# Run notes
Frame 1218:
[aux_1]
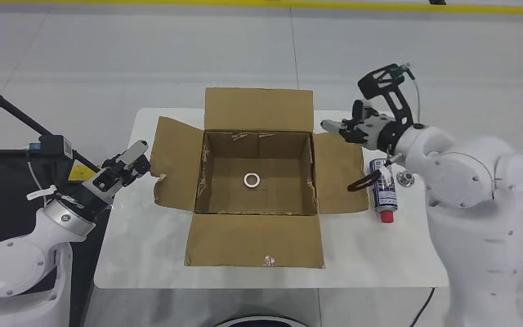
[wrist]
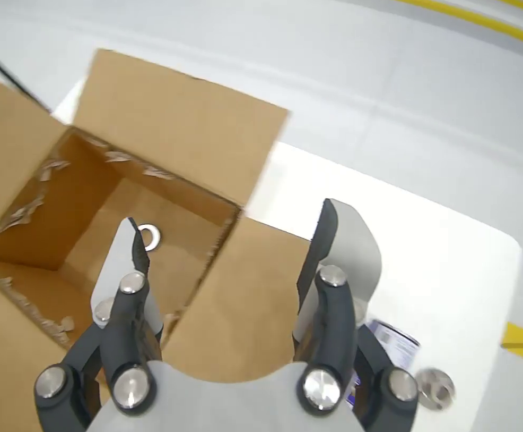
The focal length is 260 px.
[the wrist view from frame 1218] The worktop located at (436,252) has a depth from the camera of 16.8 in.
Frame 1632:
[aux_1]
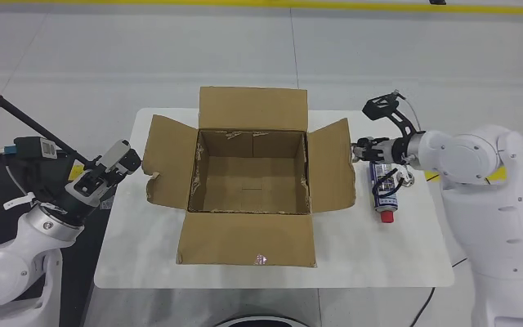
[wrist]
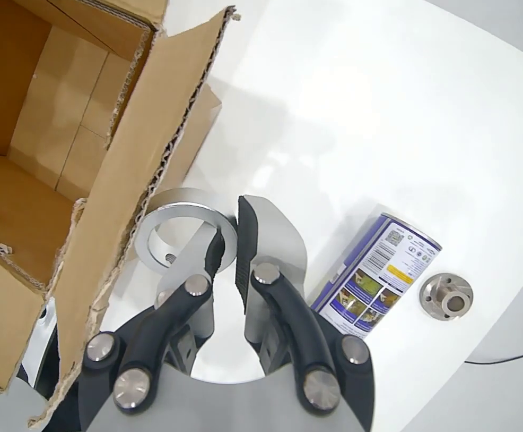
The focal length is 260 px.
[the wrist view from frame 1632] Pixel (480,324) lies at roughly 12.3 in from the camera.
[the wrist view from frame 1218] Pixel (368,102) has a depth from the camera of 48.5 in.
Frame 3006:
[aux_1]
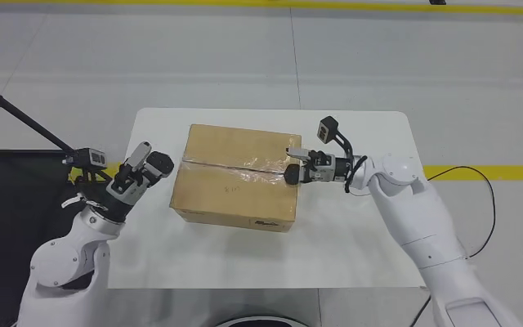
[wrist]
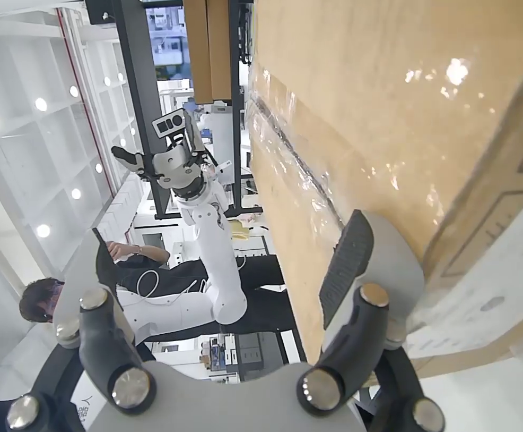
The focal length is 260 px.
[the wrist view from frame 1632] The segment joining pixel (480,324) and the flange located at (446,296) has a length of 2.7 in.
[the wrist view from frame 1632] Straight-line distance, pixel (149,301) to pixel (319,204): 11.2 in.
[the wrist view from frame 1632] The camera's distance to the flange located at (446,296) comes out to 11.6 in.
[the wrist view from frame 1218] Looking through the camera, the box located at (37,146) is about 13.2 in away.
